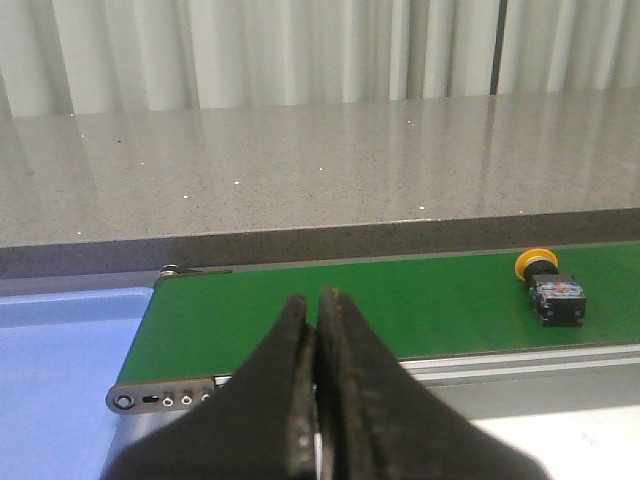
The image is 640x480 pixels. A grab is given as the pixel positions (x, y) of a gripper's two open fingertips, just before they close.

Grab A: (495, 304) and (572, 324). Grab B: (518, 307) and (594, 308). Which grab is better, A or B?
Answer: B

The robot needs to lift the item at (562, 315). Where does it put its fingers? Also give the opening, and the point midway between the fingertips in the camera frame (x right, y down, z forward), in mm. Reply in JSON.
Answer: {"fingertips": [[520, 304], [589, 306]], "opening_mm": 57, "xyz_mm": [204, 77, 431]}

